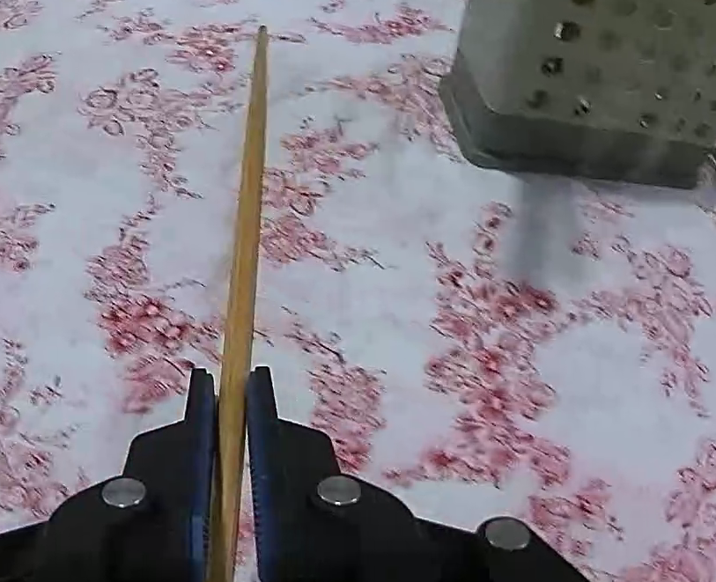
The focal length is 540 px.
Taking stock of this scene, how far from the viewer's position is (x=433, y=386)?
14.2cm

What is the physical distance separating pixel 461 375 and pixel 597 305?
5.9 cm

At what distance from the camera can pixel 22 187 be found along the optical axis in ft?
0.500

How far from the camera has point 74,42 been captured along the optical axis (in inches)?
8.01

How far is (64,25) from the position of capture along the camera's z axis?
21.1 centimetres

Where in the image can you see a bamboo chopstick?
(247, 240)

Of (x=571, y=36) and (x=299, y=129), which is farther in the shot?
(x=299, y=129)

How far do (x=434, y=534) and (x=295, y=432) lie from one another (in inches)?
1.29

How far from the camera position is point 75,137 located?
169 millimetres

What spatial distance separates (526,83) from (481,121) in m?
0.024

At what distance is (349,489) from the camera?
0.084m

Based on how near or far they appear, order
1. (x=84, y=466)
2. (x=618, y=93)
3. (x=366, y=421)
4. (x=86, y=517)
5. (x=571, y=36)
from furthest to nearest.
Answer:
(x=618, y=93) → (x=571, y=36) → (x=366, y=421) → (x=84, y=466) → (x=86, y=517)

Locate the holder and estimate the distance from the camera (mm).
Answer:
(628,2), 142 mm

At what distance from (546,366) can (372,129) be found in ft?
0.346

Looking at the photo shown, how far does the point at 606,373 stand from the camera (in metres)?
0.154

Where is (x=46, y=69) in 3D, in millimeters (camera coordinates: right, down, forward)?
(-129, -95, 189)

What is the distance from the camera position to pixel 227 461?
112 mm

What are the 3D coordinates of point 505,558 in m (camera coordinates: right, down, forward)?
(0.024, 0.039, 0.072)

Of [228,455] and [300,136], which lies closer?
[228,455]
